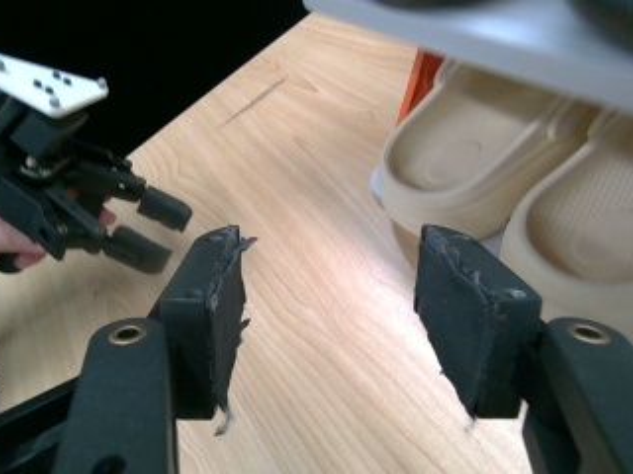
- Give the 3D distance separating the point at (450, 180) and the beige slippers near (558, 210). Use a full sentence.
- The segment joining the point at (450, 180) and the beige slippers near (558, 210) has a length of 64 millimetres.
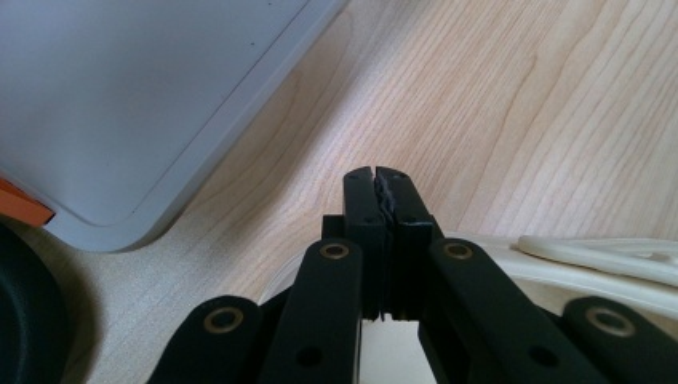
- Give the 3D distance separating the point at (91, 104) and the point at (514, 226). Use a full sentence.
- The segment joining the point at (91, 104) and the point at (514, 226) has a length of 193 millimetres.
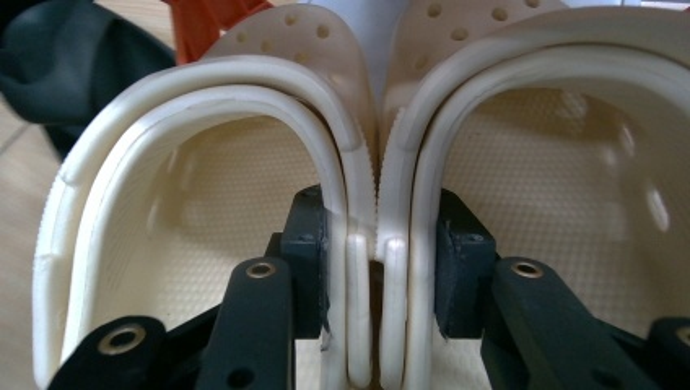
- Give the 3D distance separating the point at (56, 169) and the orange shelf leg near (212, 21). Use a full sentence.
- The segment joining the point at (56, 169) and the orange shelf leg near (212, 21) has a length of 175 millimetres.
